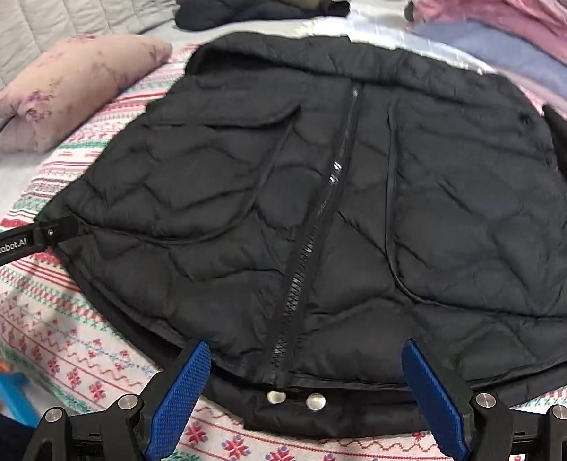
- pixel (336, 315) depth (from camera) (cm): 15.1
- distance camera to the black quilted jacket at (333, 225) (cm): 17.4
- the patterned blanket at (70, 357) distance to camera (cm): 16.9
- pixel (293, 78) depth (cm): 31.2
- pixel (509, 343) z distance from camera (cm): 13.2
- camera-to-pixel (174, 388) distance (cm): 7.3
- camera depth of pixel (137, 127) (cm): 28.9
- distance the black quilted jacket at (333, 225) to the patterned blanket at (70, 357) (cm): 22.5
